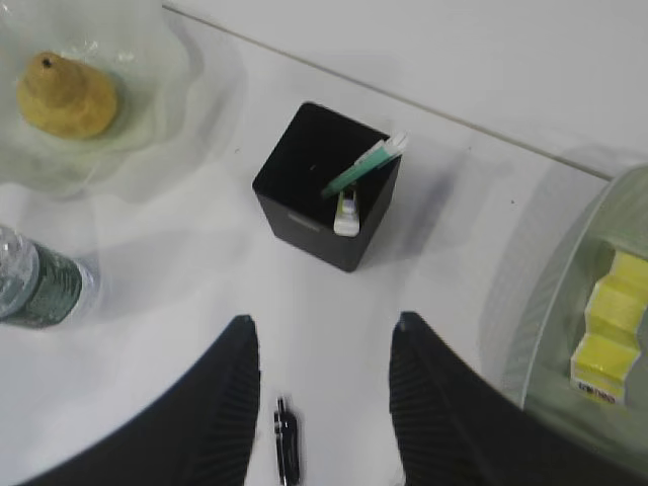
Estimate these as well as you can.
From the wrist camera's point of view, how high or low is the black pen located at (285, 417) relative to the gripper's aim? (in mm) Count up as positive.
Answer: -198
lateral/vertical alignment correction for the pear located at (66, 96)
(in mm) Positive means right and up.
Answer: [-191, 2]
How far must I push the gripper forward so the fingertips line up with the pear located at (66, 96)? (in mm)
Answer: 299
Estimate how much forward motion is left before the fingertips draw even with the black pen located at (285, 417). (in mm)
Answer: 166
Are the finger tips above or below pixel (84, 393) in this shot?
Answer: above
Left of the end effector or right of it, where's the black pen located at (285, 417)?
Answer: left
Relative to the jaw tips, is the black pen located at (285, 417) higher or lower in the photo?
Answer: lower
